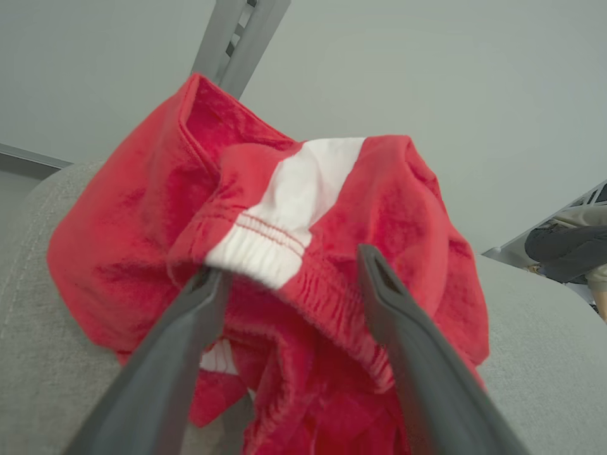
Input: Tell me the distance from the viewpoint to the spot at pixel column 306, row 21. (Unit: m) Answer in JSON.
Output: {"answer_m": 0.445}
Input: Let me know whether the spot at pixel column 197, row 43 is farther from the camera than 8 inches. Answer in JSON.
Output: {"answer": true}
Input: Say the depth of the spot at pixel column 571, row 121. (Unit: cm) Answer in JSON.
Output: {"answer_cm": 66.3}
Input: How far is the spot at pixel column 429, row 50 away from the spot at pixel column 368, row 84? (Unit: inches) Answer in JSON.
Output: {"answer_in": 4.0}
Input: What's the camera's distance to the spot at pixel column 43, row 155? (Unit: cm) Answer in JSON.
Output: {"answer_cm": 49.5}
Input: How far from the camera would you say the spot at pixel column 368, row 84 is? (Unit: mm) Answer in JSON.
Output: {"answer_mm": 528}
